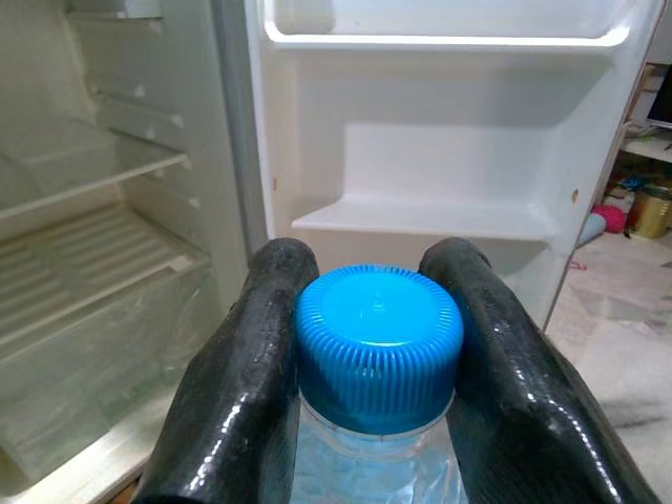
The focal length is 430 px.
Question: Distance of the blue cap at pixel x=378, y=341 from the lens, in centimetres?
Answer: 7 centimetres

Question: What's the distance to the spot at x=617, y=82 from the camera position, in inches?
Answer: 15 inches

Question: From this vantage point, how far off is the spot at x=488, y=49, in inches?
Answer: 15 inches

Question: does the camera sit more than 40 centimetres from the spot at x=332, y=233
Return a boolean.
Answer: true

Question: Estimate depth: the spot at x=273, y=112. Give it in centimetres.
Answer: 45 centimetres

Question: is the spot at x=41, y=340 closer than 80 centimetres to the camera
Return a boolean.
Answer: true

